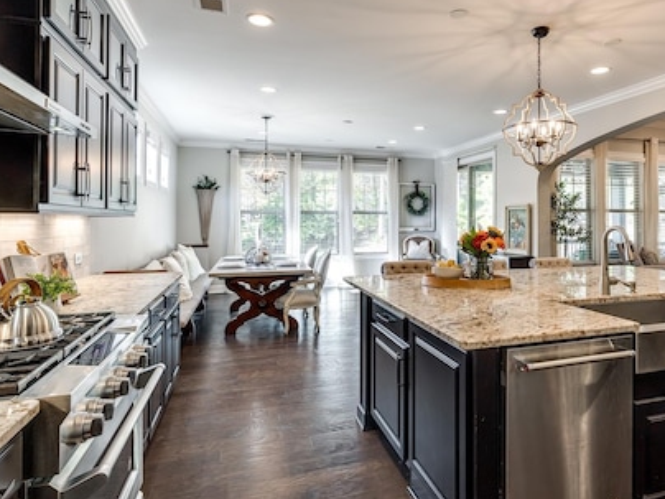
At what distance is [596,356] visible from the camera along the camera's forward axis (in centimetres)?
160

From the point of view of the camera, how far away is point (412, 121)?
6.16 metres

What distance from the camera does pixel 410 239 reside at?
345 inches

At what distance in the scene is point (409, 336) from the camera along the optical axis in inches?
85.0

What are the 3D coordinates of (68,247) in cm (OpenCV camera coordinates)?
(-178, -3, 337)

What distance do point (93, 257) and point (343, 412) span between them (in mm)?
2371

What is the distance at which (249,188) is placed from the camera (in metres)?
8.54

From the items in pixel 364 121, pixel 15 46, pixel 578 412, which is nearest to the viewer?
pixel 578 412

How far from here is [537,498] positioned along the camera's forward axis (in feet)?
5.31

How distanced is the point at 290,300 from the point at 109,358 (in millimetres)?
3639

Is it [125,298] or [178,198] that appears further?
[178,198]

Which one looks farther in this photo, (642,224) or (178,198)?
(178,198)

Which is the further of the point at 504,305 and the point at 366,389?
the point at 366,389

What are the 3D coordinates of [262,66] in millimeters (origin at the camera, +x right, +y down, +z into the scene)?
(-611, -1683, 4114)

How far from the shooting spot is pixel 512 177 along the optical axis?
665cm

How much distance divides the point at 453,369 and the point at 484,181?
6.82m

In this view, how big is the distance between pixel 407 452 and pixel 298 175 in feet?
22.5

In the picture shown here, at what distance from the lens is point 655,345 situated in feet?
5.57

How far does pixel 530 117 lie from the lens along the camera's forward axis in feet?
17.8

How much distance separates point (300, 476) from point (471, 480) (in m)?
1.12

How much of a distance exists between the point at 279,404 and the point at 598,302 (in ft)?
7.56

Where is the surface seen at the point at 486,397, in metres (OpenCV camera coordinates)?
(0.57, 0.54, 1.59)

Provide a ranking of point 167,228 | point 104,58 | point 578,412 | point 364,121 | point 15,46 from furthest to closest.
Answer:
point 167,228 > point 364,121 > point 104,58 > point 15,46 > point 578,412
